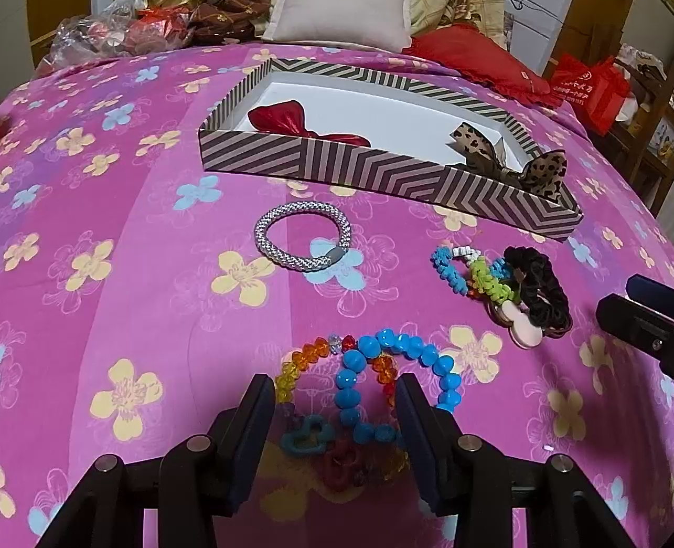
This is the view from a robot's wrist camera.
> does the spot at pixel [554, 509] sit closer to the lens than the spot at pixel [538, 364] does
Reply YES or NO.
YES
> Give an estimate of the distance between the spot at pixel [538, 364] and the spot at pixel [185, 333]. Report lengths in mm.
204mm
> what is distance of the spot at pixel [185, 333] to the camera
Report lengths in mm.
148mm
> What is the depth value of the spot at pixel [335, 484], in mm?
114mm
> Which one is less deep in the scene, the spot at pixel [249, 408] or the spot at pixel [343, 149]?
The spot at pixel [249, 408]
